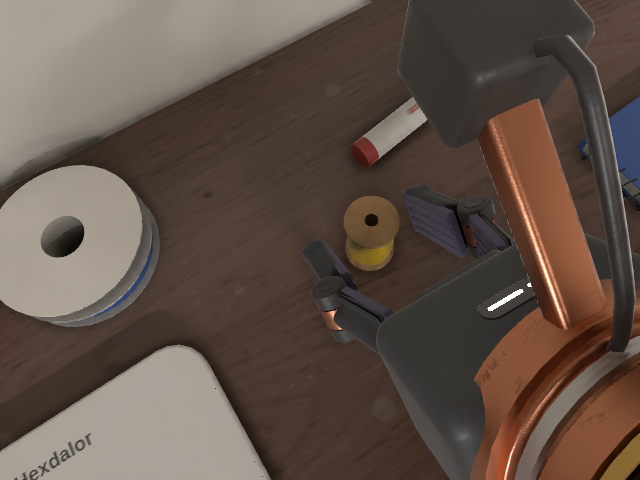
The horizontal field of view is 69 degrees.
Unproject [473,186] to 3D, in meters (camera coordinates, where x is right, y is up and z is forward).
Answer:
(0.093, 0.032, 0.281)

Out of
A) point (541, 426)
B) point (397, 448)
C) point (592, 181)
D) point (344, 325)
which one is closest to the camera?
point (541, 426)

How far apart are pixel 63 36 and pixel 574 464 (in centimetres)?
28.6

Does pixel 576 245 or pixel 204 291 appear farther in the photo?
pixel 204 291

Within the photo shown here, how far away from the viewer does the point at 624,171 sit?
0.868 feet

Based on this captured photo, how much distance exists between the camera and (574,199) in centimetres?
27.3

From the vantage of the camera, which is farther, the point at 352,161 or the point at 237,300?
the point at 352,161

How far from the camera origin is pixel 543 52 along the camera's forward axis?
0.072 m

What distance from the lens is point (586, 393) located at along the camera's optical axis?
89mm

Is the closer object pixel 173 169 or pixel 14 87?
pixel 14 87

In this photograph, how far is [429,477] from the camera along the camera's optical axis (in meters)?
0.228

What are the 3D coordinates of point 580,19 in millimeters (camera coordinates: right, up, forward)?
(42, 36, 75)

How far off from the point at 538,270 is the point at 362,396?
0.169m

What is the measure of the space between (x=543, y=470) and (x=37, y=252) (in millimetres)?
262

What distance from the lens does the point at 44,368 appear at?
0.858 ft

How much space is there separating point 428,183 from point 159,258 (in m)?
0.170

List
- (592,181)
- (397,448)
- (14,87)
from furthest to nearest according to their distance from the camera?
(592,181) → (14,87) → (397,448)

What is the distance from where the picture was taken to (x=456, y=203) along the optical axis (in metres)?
0.208

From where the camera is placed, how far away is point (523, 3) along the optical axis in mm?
76

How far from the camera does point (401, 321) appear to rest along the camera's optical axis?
134mm

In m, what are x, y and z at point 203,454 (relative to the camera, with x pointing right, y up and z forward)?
(-0.056, -0.103, 0.223)

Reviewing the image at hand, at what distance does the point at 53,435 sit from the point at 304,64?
0.267 meters

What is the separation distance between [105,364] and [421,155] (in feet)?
0.733
